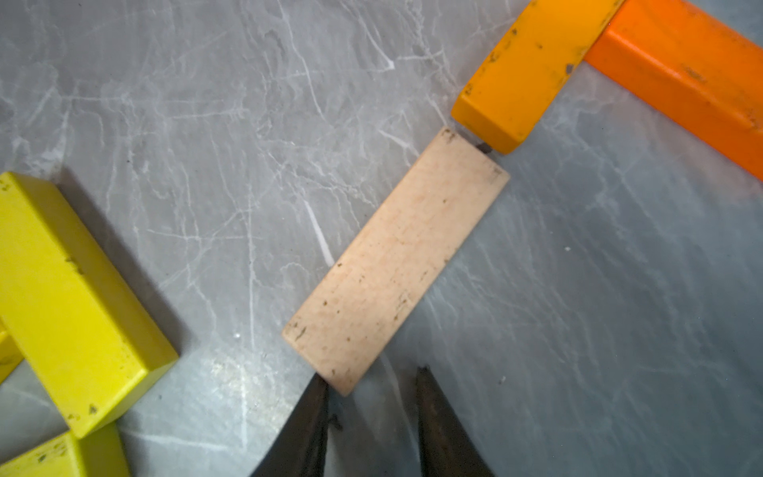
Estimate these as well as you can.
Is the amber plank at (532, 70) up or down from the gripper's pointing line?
up
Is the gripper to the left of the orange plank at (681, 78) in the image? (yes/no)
yes
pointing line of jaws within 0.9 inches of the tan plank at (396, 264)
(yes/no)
no
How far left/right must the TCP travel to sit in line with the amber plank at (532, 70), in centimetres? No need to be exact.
right: 6 centimetres
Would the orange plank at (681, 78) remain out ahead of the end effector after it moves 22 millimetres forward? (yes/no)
yes
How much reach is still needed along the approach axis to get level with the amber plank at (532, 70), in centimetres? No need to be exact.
roughly 6 centimetres
